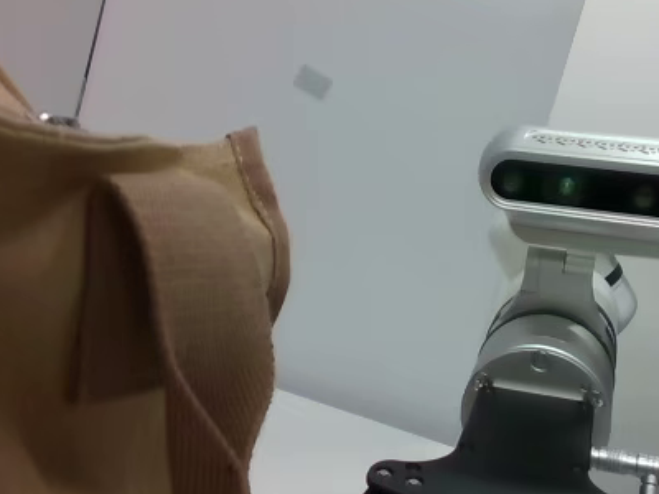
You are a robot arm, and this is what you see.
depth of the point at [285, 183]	38.3in
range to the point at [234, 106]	37.9in
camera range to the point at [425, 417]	39.4in
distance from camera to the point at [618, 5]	69.9in
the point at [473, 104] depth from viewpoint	37.3in
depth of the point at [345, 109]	37.6in
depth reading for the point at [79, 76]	37.0in
